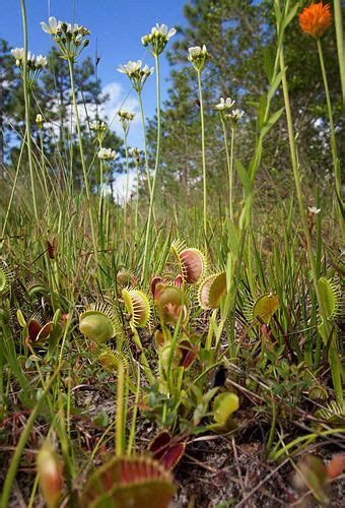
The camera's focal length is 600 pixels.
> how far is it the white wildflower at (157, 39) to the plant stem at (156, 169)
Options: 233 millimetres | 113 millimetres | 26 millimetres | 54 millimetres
113 millimetres
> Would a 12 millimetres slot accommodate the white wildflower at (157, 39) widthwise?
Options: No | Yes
No
